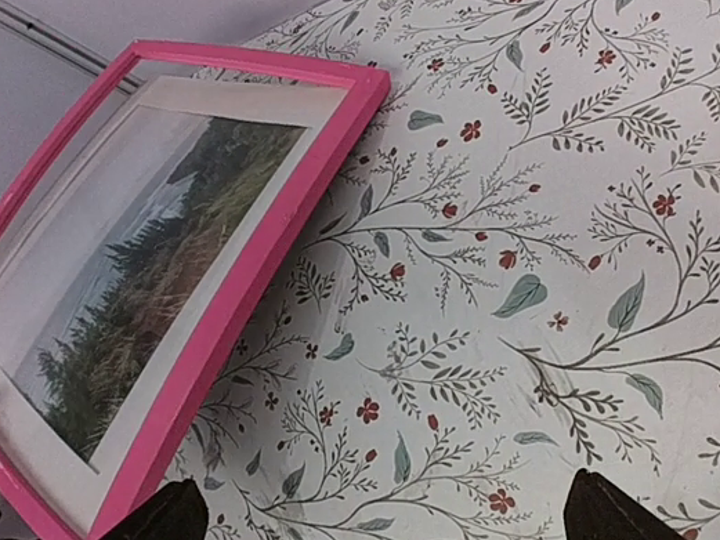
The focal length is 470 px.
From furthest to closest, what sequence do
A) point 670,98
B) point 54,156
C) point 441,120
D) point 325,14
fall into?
point 325,14, point 54,156, point 441,120, point 670,98

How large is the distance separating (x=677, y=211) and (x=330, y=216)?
9.83 inches

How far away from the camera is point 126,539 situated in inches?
2.63

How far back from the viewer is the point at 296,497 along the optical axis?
0.308 metres

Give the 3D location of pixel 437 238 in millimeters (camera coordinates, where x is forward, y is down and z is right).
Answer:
(301, -21, 50)

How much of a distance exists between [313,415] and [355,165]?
7.65 inches

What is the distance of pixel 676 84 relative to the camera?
0.733ft

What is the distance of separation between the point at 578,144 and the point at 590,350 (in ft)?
0.406

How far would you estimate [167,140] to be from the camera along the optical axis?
399 millimetres

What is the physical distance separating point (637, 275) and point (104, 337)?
34.8 cm

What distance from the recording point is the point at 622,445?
0.195 meters

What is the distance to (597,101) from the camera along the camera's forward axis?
25.5 cm

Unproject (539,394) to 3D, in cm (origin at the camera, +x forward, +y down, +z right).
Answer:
(23.1, 6.6, 9.5)

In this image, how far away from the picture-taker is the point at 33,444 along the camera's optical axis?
0.278m

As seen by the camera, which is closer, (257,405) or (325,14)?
(257,405)

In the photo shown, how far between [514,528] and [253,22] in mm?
641

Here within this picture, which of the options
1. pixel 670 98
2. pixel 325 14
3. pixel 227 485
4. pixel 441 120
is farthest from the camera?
pixel 325 14

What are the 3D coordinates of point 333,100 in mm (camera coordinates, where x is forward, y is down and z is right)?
(367, -138, -22)

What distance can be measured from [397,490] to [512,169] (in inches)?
8.32

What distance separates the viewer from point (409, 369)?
0.935 ft

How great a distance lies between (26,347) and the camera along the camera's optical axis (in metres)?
0.322

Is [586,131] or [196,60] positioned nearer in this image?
[586,131]

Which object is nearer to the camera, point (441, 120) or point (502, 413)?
point (502, 413)
